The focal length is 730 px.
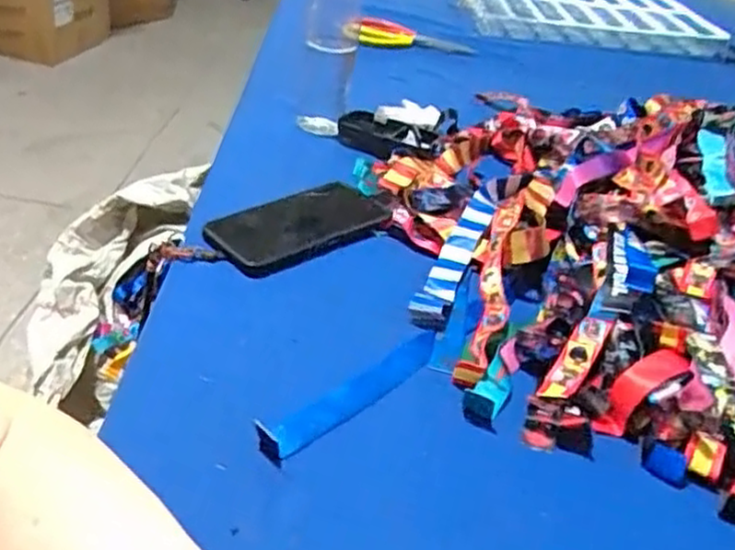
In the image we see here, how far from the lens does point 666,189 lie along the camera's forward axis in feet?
2.011

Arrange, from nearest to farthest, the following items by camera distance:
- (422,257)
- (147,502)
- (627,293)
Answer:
(147,502) → (627,293) → (422,257)

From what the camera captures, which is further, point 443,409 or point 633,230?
point 633,230

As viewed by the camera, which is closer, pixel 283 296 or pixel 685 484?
pixel 685 484

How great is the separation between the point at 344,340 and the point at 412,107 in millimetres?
444

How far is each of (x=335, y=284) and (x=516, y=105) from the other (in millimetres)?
470

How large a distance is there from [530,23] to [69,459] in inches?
45.46

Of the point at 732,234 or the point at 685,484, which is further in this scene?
the point at 732,234

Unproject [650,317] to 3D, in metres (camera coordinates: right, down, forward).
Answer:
(0.194, 0.029, 0.532)

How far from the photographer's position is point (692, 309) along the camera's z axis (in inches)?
21.10

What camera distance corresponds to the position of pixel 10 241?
178.8 cm

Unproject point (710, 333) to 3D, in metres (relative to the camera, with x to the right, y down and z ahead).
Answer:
(0.227, 0.038, 0.517)

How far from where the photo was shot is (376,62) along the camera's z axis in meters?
1.053

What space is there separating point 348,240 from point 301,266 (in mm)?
78

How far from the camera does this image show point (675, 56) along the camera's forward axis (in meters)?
1.345

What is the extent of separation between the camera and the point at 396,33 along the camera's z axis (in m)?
1.176

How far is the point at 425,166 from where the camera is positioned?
0.723m

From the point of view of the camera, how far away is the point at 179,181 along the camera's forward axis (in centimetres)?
125.4

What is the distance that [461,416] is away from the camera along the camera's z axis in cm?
48.9

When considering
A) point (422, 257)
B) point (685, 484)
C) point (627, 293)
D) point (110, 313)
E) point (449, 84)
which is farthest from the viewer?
point (110, 313)

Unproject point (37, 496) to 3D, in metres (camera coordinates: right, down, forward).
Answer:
(-0.144, 0.096, 0.312)

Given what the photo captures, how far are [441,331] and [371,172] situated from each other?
0.792 ft

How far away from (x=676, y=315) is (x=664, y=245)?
81mm
